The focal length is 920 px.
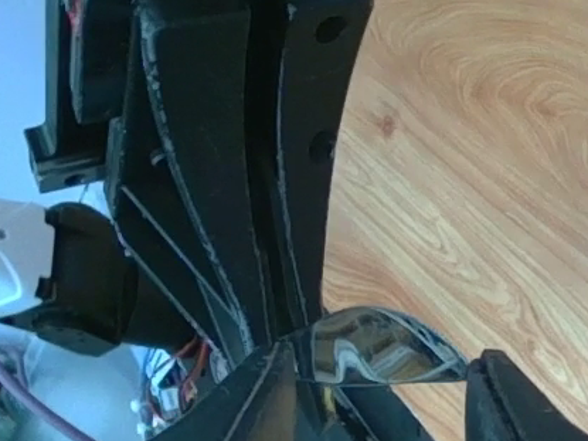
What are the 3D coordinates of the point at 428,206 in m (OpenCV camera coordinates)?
(0.077, -0.008, 0.511)

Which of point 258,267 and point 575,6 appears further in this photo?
point 575,6

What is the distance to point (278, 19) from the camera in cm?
19.8

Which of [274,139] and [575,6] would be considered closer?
[274,139]

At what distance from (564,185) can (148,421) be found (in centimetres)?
39.6

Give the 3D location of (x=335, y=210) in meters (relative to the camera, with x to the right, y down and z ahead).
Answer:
(0.028, -0.006, 0.587)

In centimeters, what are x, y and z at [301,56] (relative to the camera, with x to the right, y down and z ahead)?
(0.2, -3.6, 20.2)

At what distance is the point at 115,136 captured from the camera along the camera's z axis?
0.239m

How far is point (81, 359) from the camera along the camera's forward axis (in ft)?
2.710

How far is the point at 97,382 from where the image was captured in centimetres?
78.6

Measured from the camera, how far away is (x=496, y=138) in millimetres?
479

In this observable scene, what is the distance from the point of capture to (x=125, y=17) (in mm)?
192

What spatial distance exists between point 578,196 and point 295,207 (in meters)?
0.238

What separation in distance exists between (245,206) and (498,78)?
0.302 m

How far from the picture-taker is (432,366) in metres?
0.174

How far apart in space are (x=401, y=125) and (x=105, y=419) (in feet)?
1.227

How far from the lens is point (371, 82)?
0.585 m

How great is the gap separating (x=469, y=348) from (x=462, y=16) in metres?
0.194

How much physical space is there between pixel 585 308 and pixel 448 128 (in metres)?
0.148

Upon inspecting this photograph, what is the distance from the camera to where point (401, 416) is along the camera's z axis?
1.623 feet
